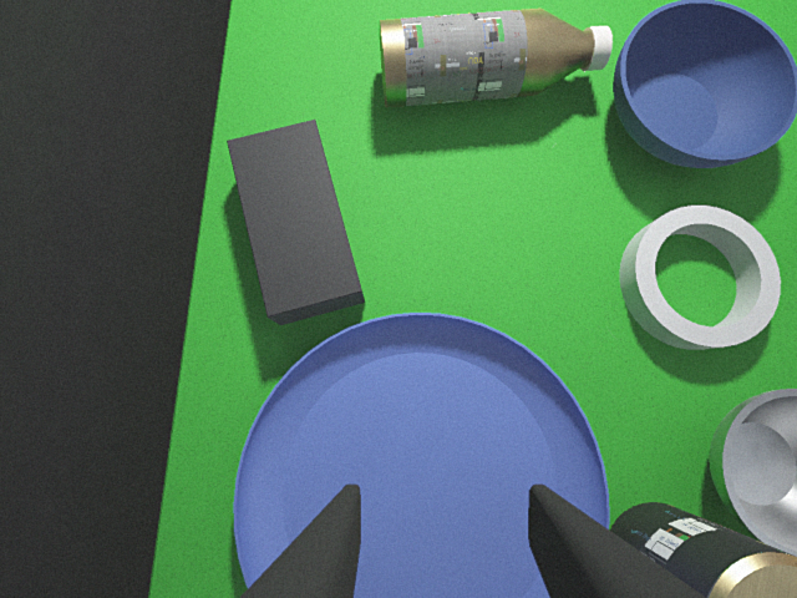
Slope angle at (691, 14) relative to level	81 degrees
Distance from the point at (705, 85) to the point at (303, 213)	13.6 in
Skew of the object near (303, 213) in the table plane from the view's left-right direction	74 degrees
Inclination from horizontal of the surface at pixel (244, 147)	0 degrees
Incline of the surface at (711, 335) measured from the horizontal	0 degrees
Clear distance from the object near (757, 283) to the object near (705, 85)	1.1 in
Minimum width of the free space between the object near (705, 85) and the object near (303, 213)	8.6 in
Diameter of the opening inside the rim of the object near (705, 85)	4.9 in
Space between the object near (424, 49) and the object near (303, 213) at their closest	2.2 in
